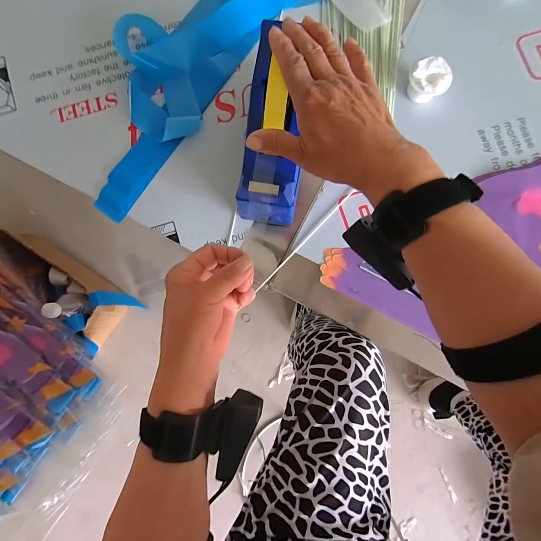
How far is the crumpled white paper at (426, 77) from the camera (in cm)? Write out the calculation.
Edges: (427, 57), (427, 102)
Real size ≈ 6.1 cm
Size in the image = 102 - 57 = 45 px
Focal length ≈ 290 px
Depth = focal length * real size / size in the image = 290 * 6.1 / 45 = 39.3 cm
